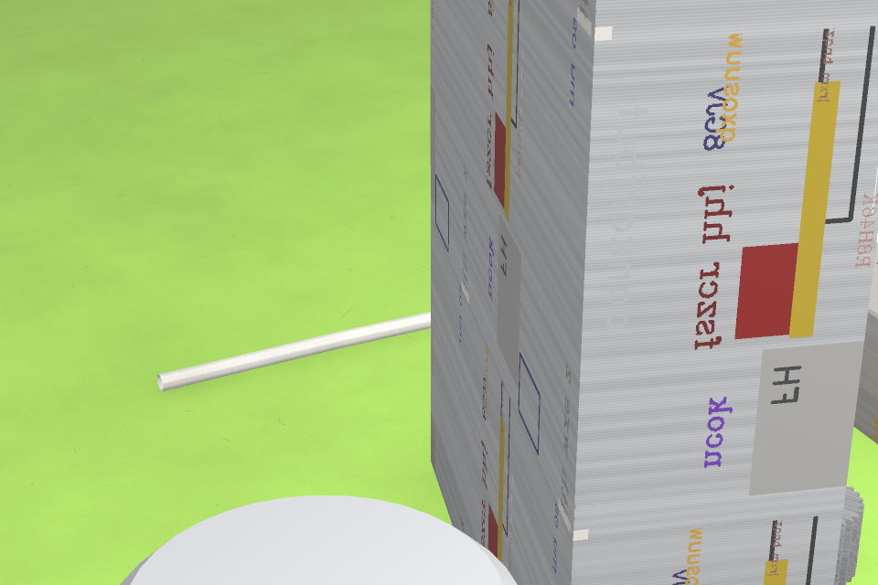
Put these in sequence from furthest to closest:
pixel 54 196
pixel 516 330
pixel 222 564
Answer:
pixel 54 196
pixel 516 330
pixel 222 564

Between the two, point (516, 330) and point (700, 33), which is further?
point (516, 330)

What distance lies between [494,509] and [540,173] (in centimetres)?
11.5

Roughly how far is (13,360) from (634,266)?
33.1 cm

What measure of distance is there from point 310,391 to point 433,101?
0.14 metres

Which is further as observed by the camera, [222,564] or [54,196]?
[54,196]

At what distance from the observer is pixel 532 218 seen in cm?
37.6

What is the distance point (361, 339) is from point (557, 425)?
254 millimetres

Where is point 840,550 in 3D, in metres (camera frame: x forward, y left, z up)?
(0.483, -0.111, -0.072)

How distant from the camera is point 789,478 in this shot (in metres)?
0.36

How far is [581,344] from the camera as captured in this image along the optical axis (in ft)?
1.12

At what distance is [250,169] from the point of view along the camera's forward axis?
0.77 m

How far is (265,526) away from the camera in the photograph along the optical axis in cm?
32.2

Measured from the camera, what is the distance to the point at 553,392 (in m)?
0.37

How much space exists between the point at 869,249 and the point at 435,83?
171 mm

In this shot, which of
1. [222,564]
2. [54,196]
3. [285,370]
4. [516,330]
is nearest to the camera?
[222,564]

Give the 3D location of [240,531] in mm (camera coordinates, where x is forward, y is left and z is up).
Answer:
(320, 37, -44)

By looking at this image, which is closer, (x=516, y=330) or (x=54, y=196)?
(x=516, y=330)

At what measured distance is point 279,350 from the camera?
23.76 inches

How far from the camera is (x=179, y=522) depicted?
20.41 inches

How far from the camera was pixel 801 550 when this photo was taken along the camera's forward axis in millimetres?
374

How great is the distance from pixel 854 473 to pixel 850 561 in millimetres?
60

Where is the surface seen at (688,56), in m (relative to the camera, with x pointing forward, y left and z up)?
(0.319, -0.046, 0.043)
